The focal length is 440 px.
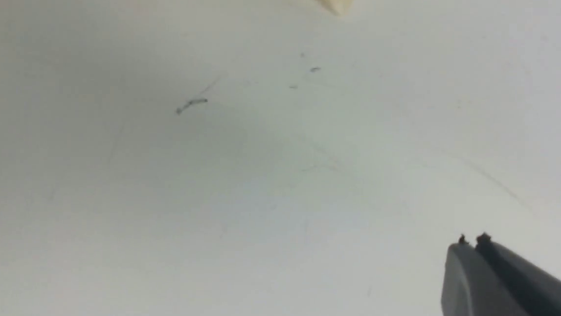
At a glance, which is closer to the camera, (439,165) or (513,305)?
(513,305)

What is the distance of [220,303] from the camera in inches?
8.35

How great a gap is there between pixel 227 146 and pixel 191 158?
0.019 metres

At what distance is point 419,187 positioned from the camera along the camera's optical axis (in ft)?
0.661

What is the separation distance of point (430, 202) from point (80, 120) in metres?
0.176

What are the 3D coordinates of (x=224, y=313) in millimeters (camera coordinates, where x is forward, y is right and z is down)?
(211, -27, 74)

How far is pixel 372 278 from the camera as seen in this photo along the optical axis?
0.663ft

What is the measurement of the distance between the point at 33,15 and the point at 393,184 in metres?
0.204

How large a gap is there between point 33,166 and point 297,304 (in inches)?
5.88

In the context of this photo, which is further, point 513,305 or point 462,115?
point 462,115

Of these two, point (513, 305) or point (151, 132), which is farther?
point (151, 132)

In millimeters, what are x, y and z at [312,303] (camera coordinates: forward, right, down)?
(205, 15, 68)

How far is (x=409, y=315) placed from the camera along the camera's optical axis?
0.651 feet

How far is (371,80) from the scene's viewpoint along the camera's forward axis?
0.686 ft

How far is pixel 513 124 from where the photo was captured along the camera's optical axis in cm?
19.8

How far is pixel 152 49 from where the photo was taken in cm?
22.7

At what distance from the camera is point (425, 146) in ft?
0.664

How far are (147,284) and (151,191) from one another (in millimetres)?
46

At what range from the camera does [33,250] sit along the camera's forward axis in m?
0.225

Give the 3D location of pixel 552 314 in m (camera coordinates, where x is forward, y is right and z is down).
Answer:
(0.080, 0.050, 0.029)

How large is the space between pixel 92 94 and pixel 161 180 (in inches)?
2.26
